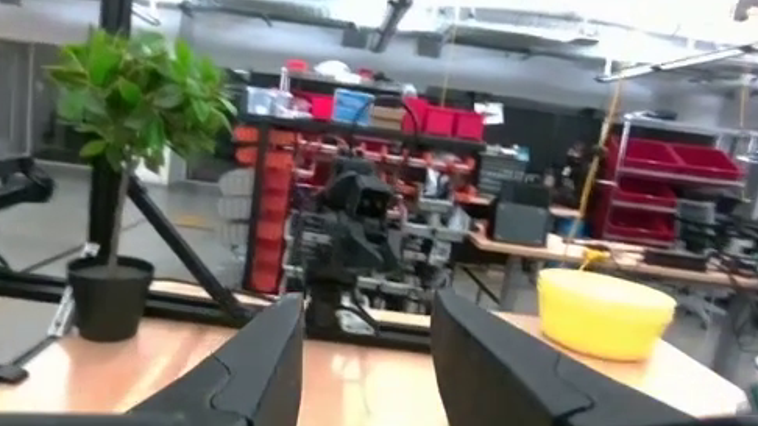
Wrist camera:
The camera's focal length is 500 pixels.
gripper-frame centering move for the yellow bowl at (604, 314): 25 centimeters right / 18 centimeters down.
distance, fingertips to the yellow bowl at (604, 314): 43 centimeters.
